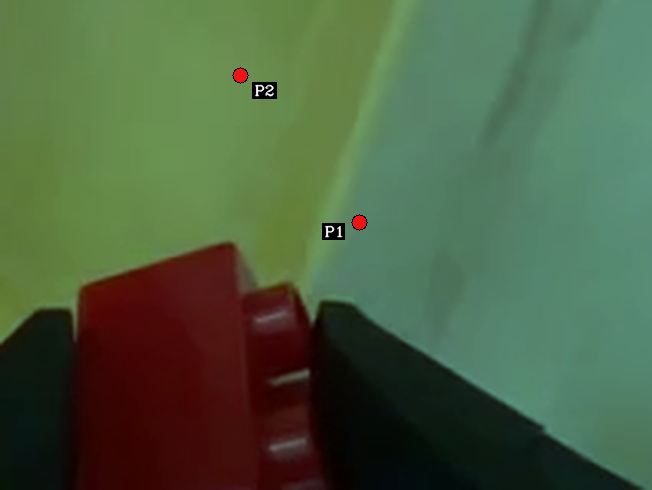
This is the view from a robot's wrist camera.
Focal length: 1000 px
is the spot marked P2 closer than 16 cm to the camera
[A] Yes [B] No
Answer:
B
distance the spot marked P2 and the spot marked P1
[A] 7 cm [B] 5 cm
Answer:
A
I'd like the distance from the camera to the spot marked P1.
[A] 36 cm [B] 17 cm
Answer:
A
